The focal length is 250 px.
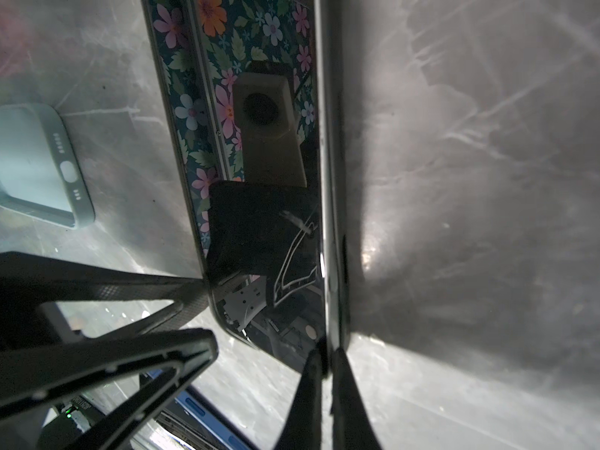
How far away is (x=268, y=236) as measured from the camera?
105 millimetres

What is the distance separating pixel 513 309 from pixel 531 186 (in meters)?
0.035

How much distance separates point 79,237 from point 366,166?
0.778 feet

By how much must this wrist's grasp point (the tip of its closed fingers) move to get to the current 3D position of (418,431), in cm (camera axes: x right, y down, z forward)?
(4.2, 3.4, 0.9)

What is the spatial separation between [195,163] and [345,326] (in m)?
0.088

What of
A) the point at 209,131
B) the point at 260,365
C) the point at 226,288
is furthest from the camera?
the point at 260,365

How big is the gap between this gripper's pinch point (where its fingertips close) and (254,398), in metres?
0.095

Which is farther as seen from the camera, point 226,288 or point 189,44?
point 226,288

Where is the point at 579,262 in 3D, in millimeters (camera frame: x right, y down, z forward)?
(72, 9, 58)

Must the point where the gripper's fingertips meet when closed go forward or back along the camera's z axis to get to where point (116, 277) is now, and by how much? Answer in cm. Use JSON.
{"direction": "forward", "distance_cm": 2.0}

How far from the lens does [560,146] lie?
53mm

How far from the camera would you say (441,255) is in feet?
0.246

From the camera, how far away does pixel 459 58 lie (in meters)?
0.057

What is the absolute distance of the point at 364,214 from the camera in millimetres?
84

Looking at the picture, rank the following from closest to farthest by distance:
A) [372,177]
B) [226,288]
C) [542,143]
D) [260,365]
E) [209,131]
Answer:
1. [542,143]
2. [372,177]
3. [209,131]
4. [226,288]
5. [260,365]

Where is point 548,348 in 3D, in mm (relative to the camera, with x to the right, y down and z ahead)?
(73, 34, 68)

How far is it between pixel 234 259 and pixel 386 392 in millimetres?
85

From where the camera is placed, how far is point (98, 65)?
129mm

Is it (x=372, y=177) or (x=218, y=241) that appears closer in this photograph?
(x=372, y=177)

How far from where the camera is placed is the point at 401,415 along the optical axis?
0.348 feet

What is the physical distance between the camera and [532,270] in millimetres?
64

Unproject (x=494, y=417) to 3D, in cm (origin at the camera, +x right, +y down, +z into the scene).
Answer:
(6.9, 6.4, 8.4)

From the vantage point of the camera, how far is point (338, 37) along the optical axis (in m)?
0.069

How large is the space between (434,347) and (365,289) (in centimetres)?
3.0

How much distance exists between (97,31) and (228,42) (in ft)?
0.255

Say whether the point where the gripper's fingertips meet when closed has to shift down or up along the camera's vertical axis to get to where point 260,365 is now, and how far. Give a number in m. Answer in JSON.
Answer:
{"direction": "down", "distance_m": 0.027}

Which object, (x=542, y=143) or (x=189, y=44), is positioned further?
(x=189, y=44)
